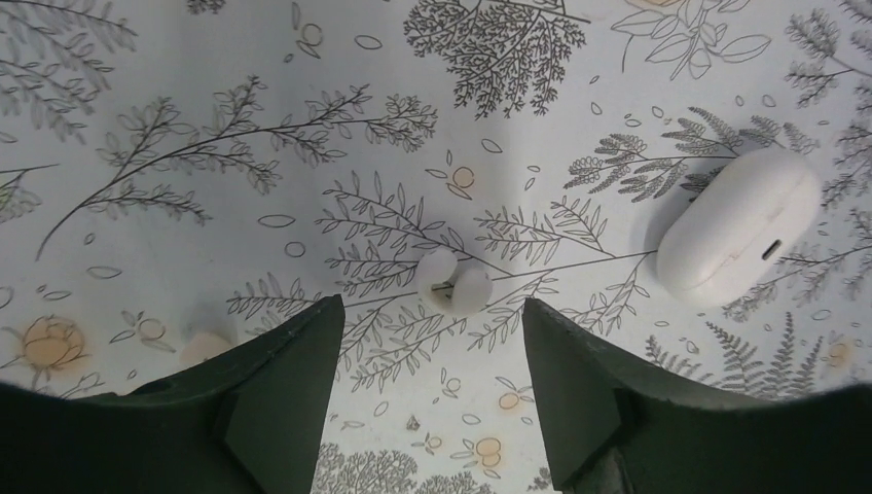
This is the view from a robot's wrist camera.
Counting only the direction the gripper points, the charging case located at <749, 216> is ahead of the jaw tips by 1.1 in.
Distance from the claw tips to the white earbud located at <459, 303> is estimated at 0.7 in.
The charging case lies to the gripper's right.
